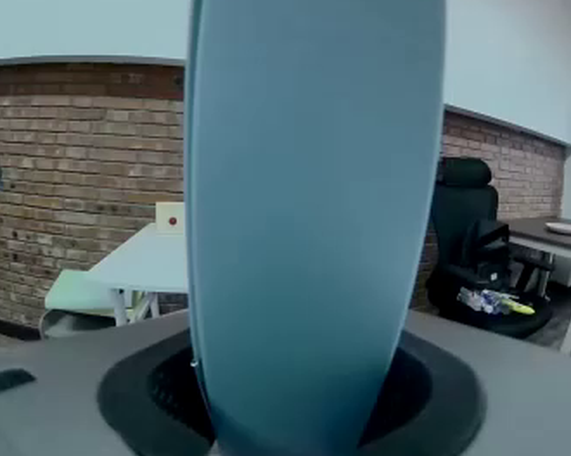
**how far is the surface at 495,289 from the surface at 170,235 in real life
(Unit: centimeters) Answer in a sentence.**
My estimate is 159.4 cm.

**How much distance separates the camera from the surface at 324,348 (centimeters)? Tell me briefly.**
Around 6.7 cm.

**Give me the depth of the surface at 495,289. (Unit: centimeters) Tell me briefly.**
119.6 cm or so.

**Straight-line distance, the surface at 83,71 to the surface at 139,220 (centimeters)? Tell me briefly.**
Best guess: 73.1 cm.

